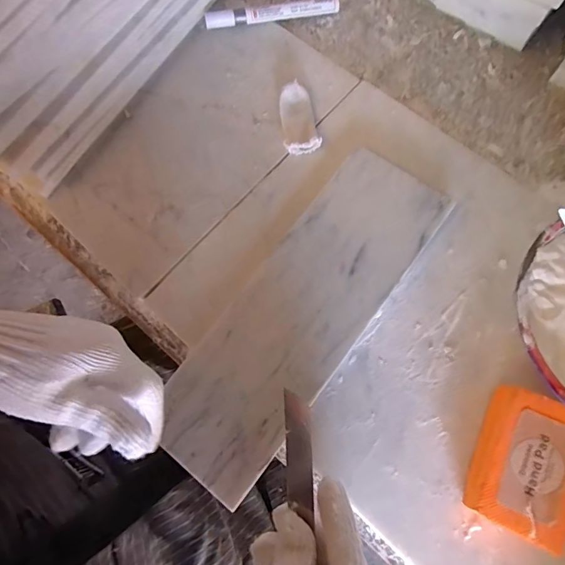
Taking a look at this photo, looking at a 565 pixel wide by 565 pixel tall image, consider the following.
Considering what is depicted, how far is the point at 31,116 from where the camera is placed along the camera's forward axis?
1.136ft

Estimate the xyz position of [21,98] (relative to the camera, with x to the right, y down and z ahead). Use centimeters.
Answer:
(-21.7, -15.3, 33.5)

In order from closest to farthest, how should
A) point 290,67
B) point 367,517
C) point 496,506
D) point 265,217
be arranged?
point 496,506, point 367,517, point 265,217, point 290,67

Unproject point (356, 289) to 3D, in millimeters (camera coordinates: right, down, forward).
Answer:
(61, 5, 333)

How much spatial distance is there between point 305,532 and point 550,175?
0.37 meters

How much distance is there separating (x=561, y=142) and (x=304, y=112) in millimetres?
247

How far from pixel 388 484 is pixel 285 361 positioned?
0.12 meters

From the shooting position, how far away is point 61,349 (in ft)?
0.79

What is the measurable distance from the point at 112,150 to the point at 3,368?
25.2 centimetres

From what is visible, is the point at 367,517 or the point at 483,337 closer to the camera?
the point at 367,517

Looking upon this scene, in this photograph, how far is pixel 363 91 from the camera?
1.317ft

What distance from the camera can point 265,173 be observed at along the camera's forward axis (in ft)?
1.25

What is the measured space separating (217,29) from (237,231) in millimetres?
228

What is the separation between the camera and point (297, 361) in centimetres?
32.0

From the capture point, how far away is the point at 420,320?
0.33 metres

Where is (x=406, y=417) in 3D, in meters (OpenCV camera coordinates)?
(0.097, 0.105, 0.314)

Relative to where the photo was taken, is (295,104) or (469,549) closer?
(469,549)

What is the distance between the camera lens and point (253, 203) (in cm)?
37.3

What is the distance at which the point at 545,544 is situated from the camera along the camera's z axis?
0.26 metres

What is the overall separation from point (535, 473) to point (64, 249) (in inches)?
17.19

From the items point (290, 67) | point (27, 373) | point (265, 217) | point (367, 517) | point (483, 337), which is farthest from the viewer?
point (290, 67)

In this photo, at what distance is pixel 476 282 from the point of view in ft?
1.11

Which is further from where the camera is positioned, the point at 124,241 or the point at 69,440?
the point at 124,241
